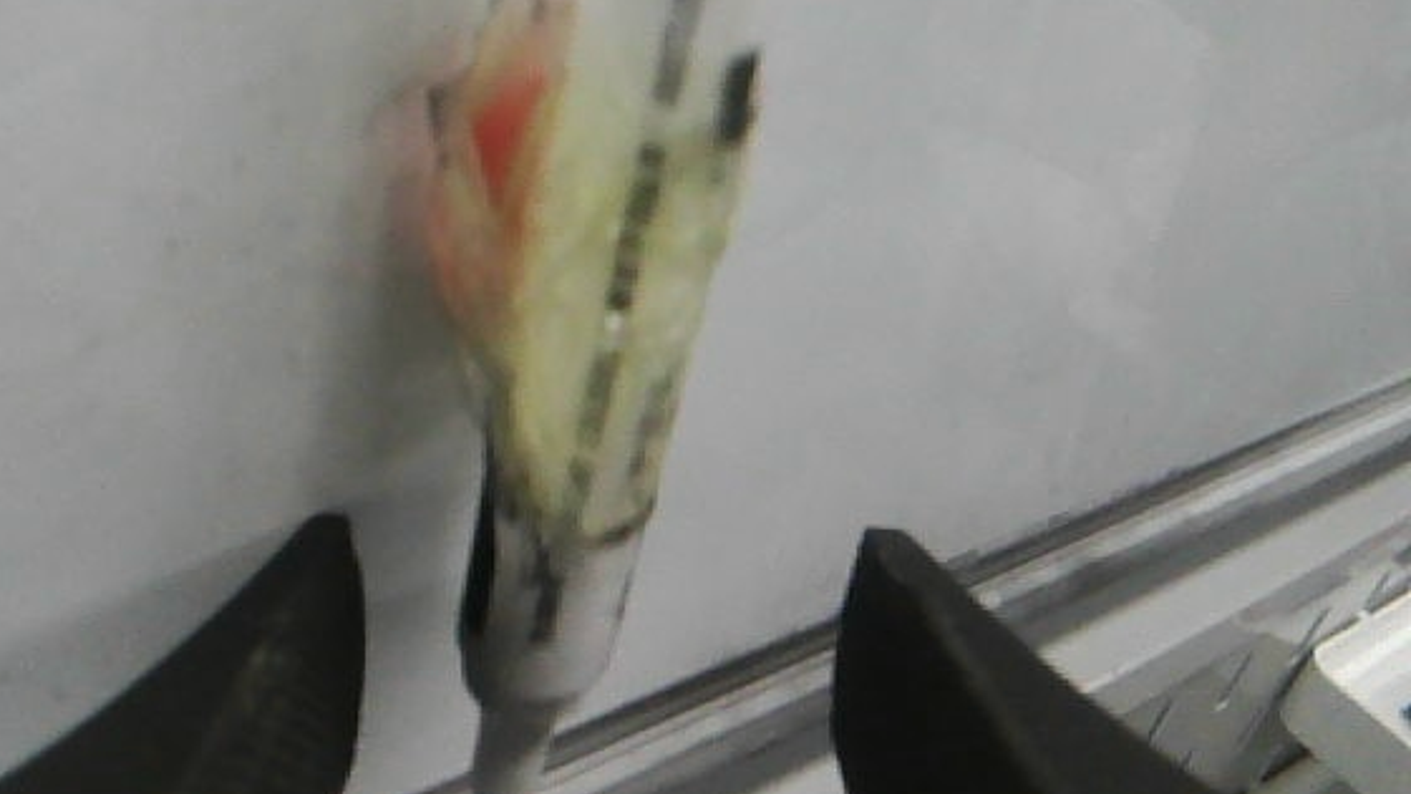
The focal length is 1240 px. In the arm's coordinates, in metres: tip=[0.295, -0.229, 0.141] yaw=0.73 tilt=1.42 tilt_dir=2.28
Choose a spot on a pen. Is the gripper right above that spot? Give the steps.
Pen: pixel (643, 207)
Where the gripper would land: (602, 610)
Error right in the picture: about -0.004 m
Error up in the picture: about -0.007 m, after correcting for the viewing angle (in raw pixels, the point is above the landing spot)
Picture right, in the arm's axes = (cos(yaw), sin(yaw)) = (cos(0.73), sin(0.73)) = (0.745, 0.667)
Picture up, in the arm's axes = (-sin(yaw), cos(yaw)) = (-0.667, 0.745)
Move = error right * picture right + error up * picture up = -0.004 * (0.745, 0.667) + (-0.007) * (-0.667, 0.745) = (0.002, -0.008) m
Goal = tip + move = (0.295, -0.229) + (0.002, -0.008) = (0.297, -0.237) m
Length of the move = sqrt(0.002^2 + (-0.008)^2) = 0.008 m
Lined up (within 0.02 m)? 0.008 < 0.02, so yes
